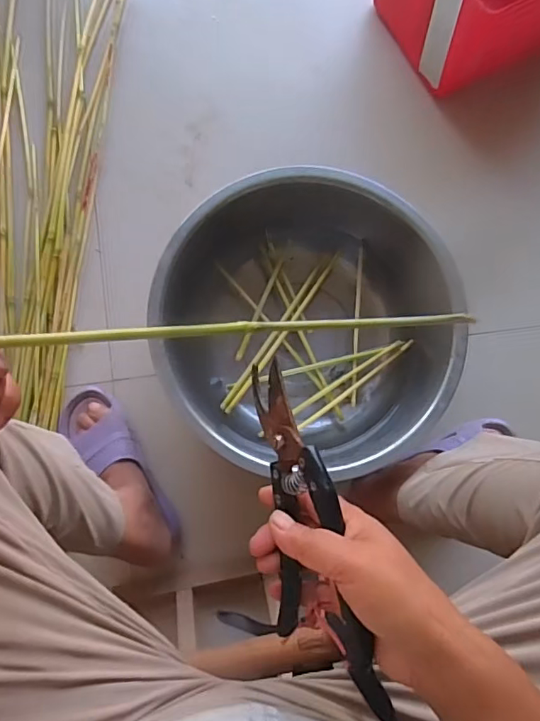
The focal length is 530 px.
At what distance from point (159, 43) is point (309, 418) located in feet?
2.04

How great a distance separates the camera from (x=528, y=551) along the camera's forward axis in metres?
0.39

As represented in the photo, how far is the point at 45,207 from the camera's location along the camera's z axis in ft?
2.50

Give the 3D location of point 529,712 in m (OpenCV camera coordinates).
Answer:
(0.126, 0.171, 0.256)

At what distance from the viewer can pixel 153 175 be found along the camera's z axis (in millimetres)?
790

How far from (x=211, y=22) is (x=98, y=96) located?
223 mm

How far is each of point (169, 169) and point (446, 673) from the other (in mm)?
731

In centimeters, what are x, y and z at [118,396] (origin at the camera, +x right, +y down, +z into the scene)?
(-21.5, 5.1, 74.6)

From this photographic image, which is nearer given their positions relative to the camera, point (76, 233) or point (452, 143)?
point (76, 233)

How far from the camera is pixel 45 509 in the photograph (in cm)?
47.6

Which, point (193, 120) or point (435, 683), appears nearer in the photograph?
point (435, 683)

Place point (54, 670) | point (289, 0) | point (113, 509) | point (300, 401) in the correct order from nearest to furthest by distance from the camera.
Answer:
point (54, 670) < point (113, 509) < point (300, 401) < point (289, 0)

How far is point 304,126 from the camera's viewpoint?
2.789ft

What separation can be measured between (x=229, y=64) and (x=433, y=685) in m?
0.87

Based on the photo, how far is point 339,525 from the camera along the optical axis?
316 millimetres

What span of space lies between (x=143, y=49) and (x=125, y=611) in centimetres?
79.4

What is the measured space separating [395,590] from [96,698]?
222 mm

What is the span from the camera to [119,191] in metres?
0.78

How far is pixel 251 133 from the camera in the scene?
832 mm

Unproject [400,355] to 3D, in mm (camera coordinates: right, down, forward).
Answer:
(184, -7, 739)

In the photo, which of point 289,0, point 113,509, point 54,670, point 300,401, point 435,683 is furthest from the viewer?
point 289,0

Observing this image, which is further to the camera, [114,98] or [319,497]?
[114,98]

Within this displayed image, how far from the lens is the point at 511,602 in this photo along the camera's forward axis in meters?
0.37
